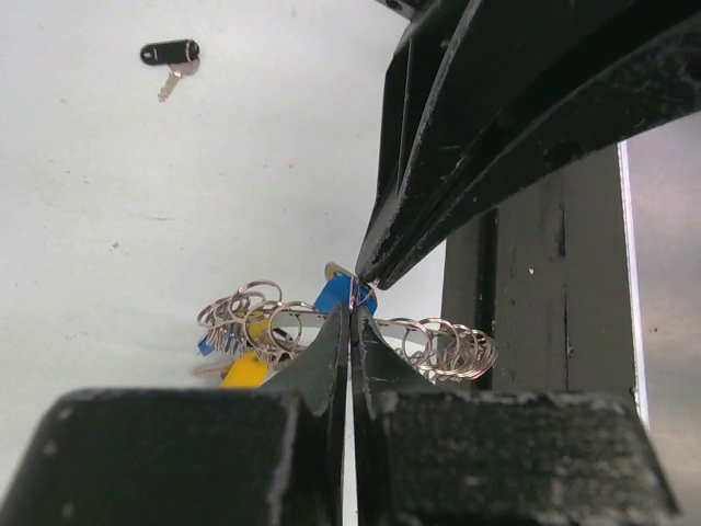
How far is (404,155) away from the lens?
0.417ft

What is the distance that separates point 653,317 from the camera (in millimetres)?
352

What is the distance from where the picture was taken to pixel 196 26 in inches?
14.94

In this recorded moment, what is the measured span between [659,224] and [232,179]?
14.82 inches

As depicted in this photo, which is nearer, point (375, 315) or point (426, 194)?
point (426, 194)

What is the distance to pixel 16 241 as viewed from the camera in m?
0.300

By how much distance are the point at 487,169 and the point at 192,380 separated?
0.253 m

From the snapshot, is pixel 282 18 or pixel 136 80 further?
pixel 282 18

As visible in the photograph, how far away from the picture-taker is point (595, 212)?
1.231 ft

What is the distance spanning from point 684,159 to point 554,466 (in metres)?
0.501

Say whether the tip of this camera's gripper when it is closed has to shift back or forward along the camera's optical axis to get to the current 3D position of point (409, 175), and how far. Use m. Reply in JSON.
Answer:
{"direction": "back", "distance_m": 0.031}

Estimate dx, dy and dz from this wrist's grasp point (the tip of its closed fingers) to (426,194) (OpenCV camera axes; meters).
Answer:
(0.022, -0.038, -0.029)

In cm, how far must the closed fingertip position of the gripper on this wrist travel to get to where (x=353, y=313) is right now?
0.7

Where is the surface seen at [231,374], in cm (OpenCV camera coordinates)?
(-7.9, 7.0, 27.6)

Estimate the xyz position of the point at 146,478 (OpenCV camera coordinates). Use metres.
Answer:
(-0.015, 0.016, 0.031)

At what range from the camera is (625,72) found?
80 mm

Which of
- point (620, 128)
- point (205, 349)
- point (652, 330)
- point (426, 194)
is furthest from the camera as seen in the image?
point (652, 330)

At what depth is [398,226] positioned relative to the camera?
0.435 ft

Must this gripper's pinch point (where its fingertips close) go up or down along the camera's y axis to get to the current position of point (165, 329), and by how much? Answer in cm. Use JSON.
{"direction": "down", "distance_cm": 2.6}

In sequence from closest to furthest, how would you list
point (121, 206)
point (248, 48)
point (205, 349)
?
point (205, 349) < point (121, 206) < point (248, 48)

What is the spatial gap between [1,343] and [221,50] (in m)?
0.284

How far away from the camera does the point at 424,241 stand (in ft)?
0.442

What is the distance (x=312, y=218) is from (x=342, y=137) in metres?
0.080

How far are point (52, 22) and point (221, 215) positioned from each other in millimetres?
229

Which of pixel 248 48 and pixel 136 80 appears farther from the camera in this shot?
pixel 248 48

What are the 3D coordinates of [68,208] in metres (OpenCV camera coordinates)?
(-0.211, -0.042, 0.313)

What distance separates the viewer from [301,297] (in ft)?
1.043
